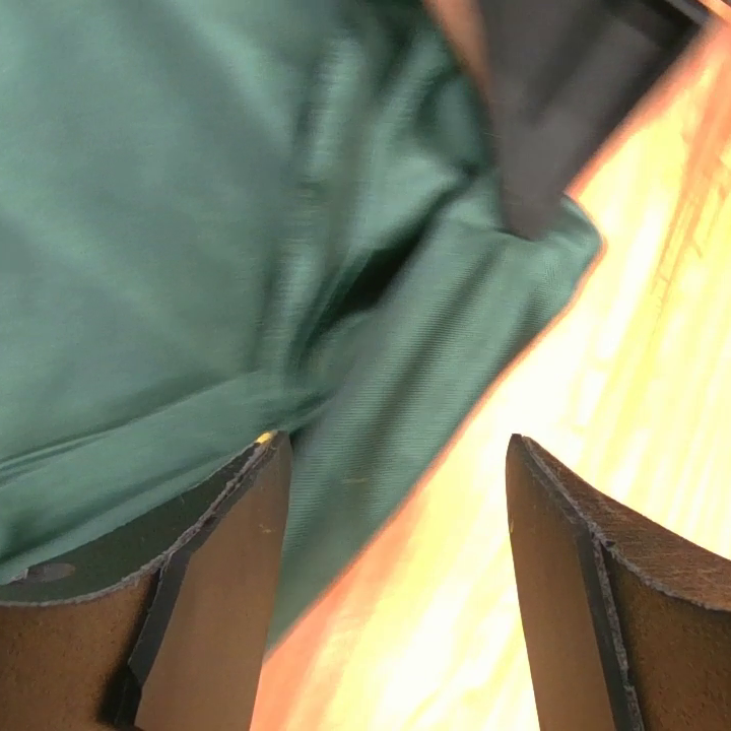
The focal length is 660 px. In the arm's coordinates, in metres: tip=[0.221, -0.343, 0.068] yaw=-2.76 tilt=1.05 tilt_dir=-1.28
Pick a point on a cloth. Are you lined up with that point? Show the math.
Cloth: at (128, 245)
Where the gripper would land, going straight down: (368, 462)
Offset right in the picture ≈ -0.076 m
Offset up in the picture ≈ 0.064 m
Picture right, in the arm's axes = (cos(yaw), sin(yaw)) = (cos(-2.76), sin(-2.76)) = (-0.928, -0.372)
Picture up, in the arm's axes = (-sin(yaw), cos(yaw)) = (0.372, -0.928)
Move = offset right * picture right + offset up * picture up = -0.076 * (-0.928, -0.372) + 0.064 * (0.372, -0.928) = (0.094, -0.031) m
New position = tip + move = (0.221, -0.343) + (0.094, -0.031) = (0.315, -0.374) m
Length of the move = sqrt(0.094^2 + (-0.031)^2) = 0.099 m
Lined up (within 0.02 m)? 0.099 >= 0.02, so no
